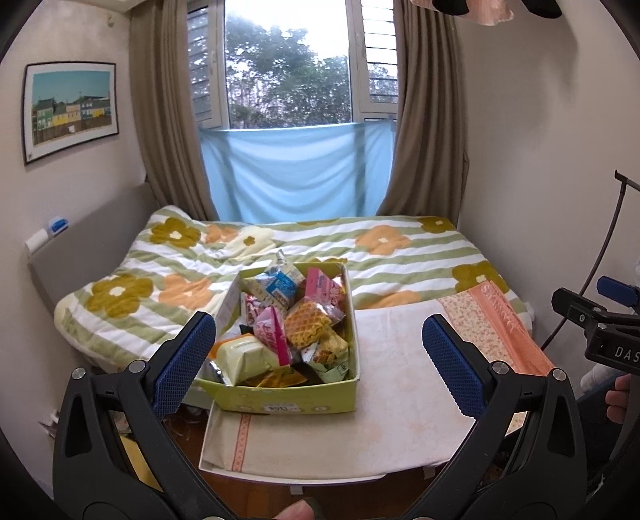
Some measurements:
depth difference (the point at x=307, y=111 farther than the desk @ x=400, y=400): 108.2 centimetres
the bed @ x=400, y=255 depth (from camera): 111.6 centimetres
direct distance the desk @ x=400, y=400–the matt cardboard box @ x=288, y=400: 20.7 centimetres
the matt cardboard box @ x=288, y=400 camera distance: 30.2 centimetres
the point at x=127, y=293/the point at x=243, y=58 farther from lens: The point at x=243, y=58
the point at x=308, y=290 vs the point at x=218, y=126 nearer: The point at x=308, y=290
